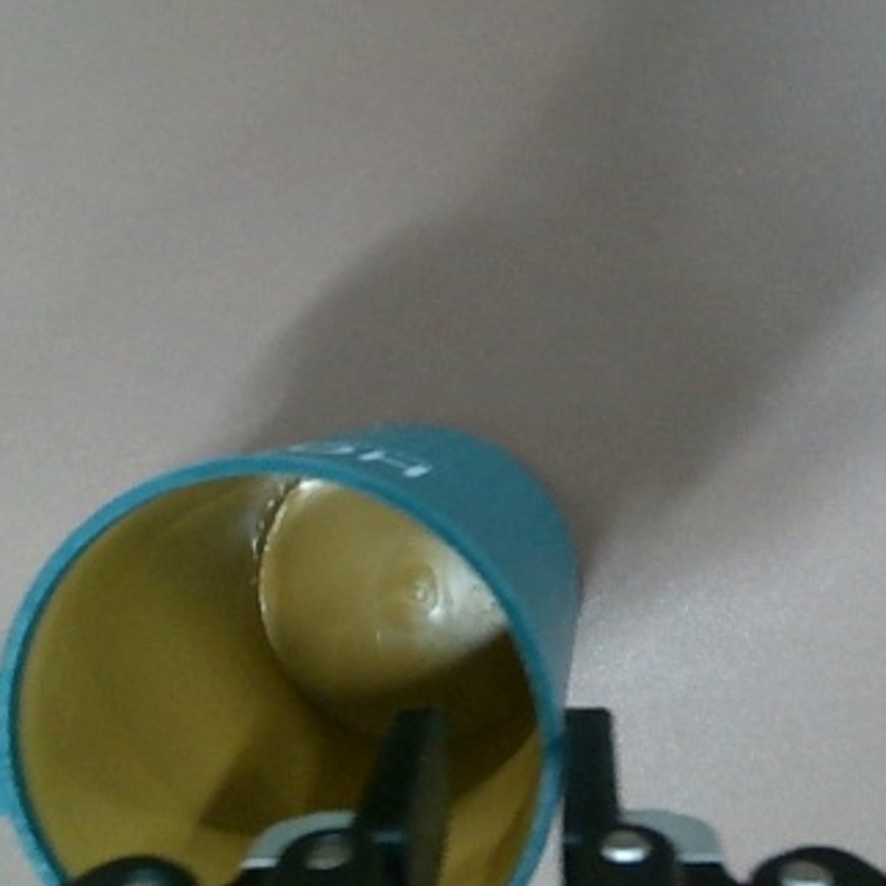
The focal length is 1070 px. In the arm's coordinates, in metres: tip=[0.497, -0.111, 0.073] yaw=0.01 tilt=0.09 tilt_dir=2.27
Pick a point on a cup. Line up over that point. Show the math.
Cup: pixel (221, 642)
Where the gripper would land: (537, 648)
Gap right in the picture ≈ -0.065 m
Gap up in the picture ≈ 0.006 m
Picture right, in the arm's axes = (cos(yaw), sin(yaw)) = (cos(0.01), sin(0.01)) = (1.000, 0.010)
Picture up, in the arm's axes = (-sin(yaw), cos(yaw)) = (-0.010, 1.000)
Move = gap right * picture right + gap up * picture up = -0.065 * (1.000, 0.010) + 0.006 * (-0.010, 1.000) = (-0.065, 0.005) m
Goal = tip + move = (0.497, -0.111) + (-0.065, 0.005) = (0.432, -0.106) m
Length of the move = sqrt((-0.065)^2 + 0.005^2) = 0.065 m
Lined up to begin with (within 0.02 m)? 0.065 >= 0.02, so no
